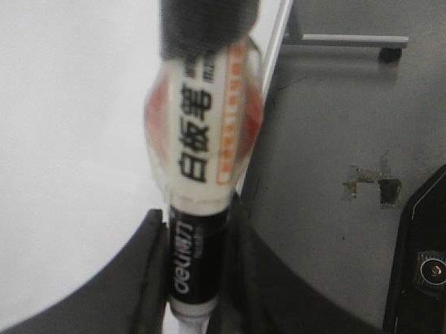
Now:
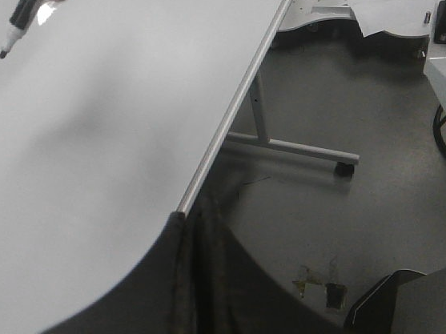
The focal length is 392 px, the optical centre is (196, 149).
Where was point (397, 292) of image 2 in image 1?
out of view
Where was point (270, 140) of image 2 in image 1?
[303, 36]
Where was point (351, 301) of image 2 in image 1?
[406, 194]
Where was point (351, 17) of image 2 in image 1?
out of view
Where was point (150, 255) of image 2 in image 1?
on the gripper
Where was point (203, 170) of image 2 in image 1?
hidden
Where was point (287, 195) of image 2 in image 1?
[327, 93]
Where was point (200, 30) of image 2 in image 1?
out of view
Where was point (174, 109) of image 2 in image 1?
hidden
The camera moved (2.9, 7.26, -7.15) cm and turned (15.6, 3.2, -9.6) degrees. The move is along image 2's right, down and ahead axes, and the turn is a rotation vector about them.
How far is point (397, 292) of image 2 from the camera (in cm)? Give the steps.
Match in image 1: out of view, so can't triangulate
Depth by eye ≈ 82.3 cm
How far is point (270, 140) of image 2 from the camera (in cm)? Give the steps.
Match in image 1: (303, 36)
Lens distortion: small
Without the rotation = (303, 36) rotated by (-15.6, -3.2, 9.6) degrees = (284, 163)
Parallax in y = 163 - 140 = 23 px
Pixels from centre = 163 - 149 = 14 px
Depth = (focal length * move down - pixels from centre * move ahead) / parallax = (392 * 7.26 - 14 * (-7.15)) / 23 = (2845.92 - (-100.1)) / 23 = 2946.02 / 23 = 128.1 cm
